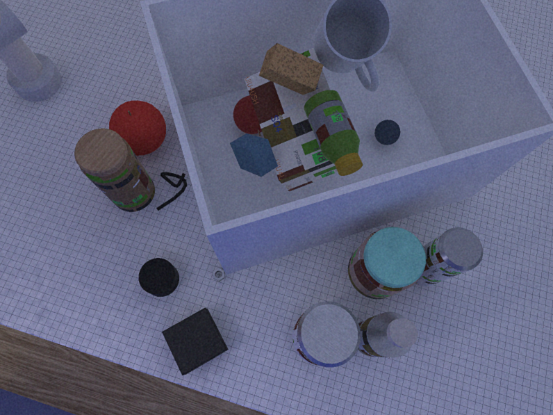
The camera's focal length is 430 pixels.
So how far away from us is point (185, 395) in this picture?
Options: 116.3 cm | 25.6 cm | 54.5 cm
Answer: 116.3 cm
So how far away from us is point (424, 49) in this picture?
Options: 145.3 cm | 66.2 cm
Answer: 66.2 cm
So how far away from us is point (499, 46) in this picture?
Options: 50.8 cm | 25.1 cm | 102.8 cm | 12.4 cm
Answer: 50.8 cm
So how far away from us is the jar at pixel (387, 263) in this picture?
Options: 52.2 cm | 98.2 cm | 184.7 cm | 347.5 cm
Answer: 52.2 cm
